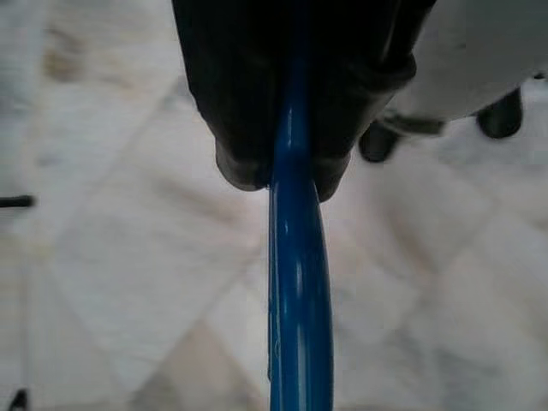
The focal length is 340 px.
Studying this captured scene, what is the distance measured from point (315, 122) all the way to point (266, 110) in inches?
0.39

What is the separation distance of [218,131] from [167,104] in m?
0.593

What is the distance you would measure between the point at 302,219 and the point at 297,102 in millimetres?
22

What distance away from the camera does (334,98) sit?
6.3cm

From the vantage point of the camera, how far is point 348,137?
7.0cm

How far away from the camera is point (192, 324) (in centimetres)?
57.3

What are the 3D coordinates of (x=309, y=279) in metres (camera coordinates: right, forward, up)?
(0.007, 0.062, -0.012)

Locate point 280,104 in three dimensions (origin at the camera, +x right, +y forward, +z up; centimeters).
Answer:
(0.1, 6.7, 2.1)

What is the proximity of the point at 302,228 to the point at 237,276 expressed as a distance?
0.516 metres

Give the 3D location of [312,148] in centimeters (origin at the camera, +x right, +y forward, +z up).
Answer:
(0.8, 7.1, 1.3)

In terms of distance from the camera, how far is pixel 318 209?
67mm

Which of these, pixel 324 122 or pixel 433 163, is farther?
pixel 433 163

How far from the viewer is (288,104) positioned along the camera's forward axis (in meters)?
0.066

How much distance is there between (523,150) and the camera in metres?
0.508

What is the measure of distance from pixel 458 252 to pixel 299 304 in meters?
0.549

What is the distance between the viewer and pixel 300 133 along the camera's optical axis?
6.7cm

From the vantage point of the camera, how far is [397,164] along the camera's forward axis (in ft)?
1.760

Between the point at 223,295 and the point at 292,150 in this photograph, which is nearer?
the point at 292,150

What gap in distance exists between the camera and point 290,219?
65 mm

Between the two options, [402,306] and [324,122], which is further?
[402,306]

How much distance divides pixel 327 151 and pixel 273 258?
0.025 metres
